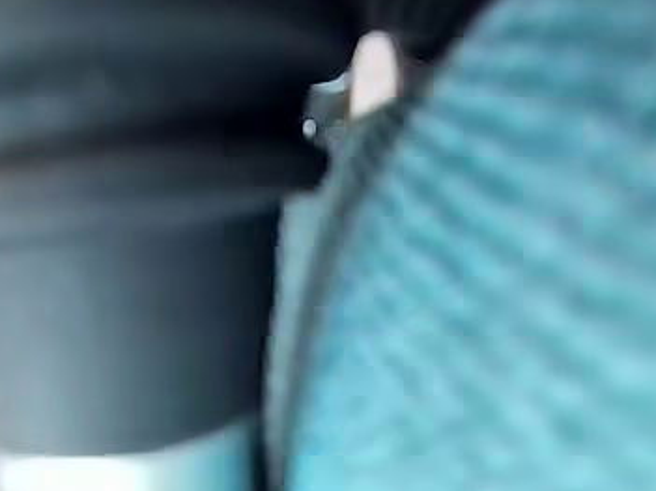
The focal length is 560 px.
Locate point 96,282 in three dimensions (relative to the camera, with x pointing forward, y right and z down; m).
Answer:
(0.077, -0.032, 0.005)

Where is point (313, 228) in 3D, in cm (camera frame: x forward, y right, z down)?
(10.7, -0.3, -0.3)

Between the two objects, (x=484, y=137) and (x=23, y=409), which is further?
(x=23, y=409)

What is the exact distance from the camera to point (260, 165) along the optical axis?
0.07m

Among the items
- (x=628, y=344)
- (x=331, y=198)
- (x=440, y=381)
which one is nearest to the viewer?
(x=628, y=344)

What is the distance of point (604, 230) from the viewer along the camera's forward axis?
0.153 feet

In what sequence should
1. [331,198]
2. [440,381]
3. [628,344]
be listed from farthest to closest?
[331,198] > [440,381] > [628,344]

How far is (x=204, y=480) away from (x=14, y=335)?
37mm

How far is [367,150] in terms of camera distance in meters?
0.09

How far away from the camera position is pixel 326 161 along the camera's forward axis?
0.07 meters

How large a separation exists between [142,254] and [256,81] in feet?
0.09

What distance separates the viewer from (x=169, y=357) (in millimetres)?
85

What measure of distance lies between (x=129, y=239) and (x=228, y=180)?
0.61 inches

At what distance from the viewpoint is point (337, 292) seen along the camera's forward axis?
0.08 metres

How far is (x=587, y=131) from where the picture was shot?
5.0cm

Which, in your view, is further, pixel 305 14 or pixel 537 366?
pixel 305 14

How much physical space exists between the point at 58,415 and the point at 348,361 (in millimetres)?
46

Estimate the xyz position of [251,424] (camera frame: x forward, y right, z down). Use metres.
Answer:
(0.093, -0.013, 0.031)

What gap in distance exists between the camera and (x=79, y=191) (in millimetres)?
70

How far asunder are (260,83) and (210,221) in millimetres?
19

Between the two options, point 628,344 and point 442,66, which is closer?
point 628,344

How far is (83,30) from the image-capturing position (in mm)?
81
